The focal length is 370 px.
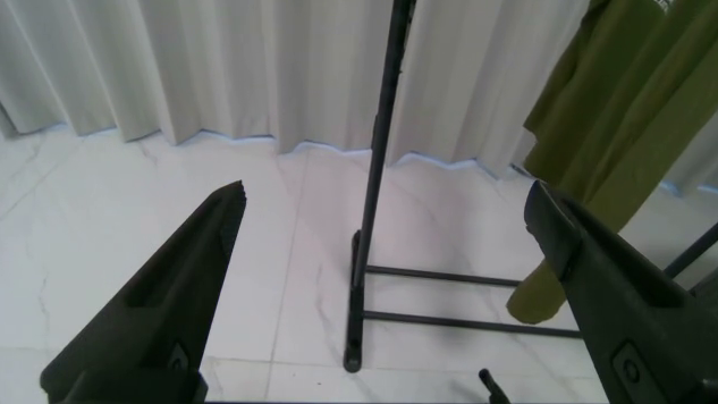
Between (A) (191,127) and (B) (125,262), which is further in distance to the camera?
(A) (191,127)

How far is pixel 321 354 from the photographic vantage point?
2.758ft

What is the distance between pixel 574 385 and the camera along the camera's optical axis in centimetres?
85.7

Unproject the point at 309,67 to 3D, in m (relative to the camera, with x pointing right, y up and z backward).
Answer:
(-0.165, 0.450, -1.237)

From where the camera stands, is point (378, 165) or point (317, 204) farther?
point (317, 204)

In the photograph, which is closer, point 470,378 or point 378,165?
point 378,165

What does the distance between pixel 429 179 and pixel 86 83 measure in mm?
1221

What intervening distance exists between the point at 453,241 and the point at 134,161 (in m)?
1.10

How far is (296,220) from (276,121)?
39.1 cm

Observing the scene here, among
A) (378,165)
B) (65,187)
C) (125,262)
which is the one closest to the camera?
(378,165)

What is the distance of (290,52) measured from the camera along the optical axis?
1.18 m

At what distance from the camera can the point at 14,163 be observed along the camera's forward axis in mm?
1167

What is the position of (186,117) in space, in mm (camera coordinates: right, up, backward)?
(-619, 304, -1323)

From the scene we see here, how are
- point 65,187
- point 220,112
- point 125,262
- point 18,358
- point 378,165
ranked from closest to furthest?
point 378,165 < point 18,358 < point 125,262 < point 65,187 < point 220,112

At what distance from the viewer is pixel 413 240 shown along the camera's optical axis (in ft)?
3.76

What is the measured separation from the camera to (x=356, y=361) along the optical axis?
803mm

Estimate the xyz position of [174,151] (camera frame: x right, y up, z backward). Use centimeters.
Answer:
(-66.0, 18.0, -131.4)

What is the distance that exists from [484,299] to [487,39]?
0.78 meters

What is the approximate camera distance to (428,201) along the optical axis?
128.9 centimetres

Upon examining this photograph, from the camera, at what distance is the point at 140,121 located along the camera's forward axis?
1.30 metres

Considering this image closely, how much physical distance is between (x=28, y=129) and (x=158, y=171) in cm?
50.7

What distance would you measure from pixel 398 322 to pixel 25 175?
4.047 ft

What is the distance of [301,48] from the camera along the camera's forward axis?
118.8 cm
